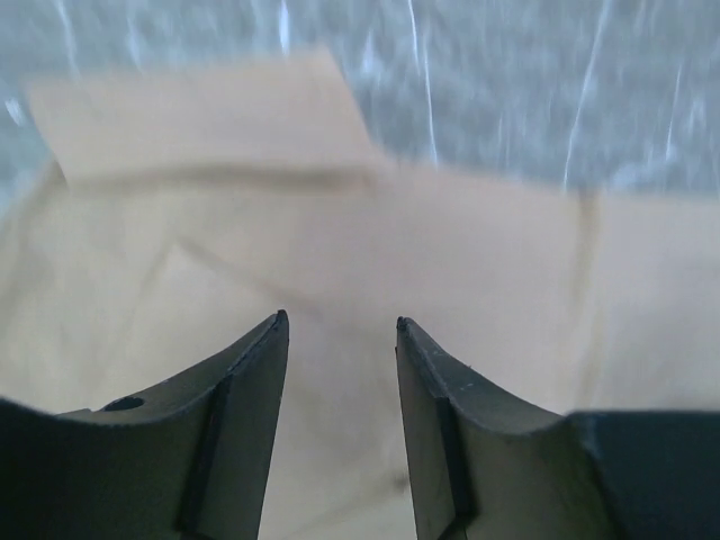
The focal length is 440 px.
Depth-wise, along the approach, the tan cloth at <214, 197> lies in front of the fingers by 0.124 meters.
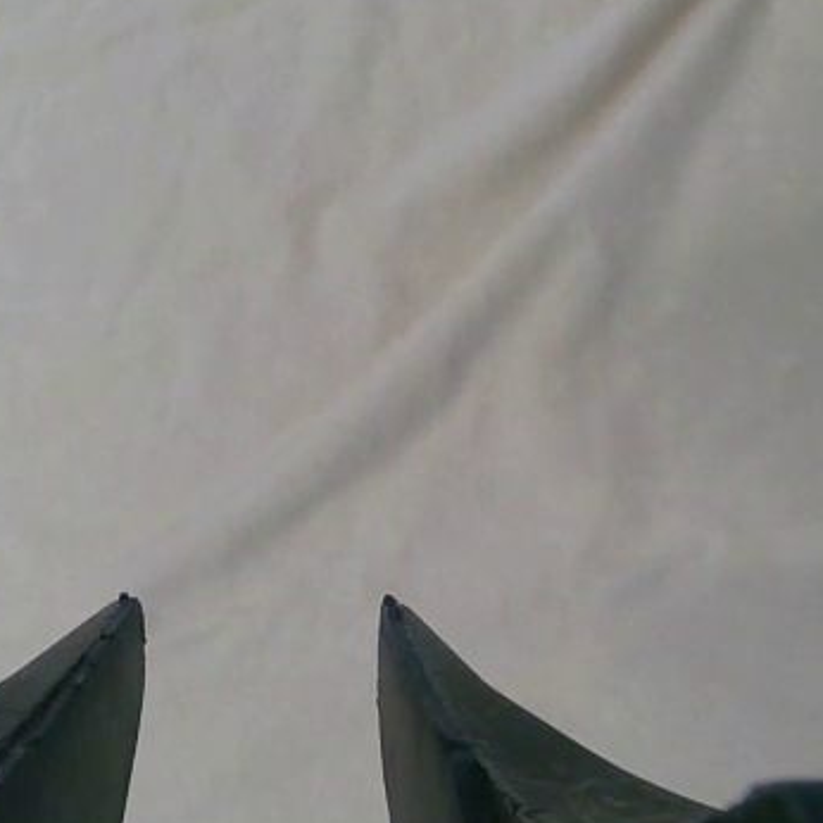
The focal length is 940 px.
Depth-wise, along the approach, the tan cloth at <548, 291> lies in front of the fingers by 0.142 meters.
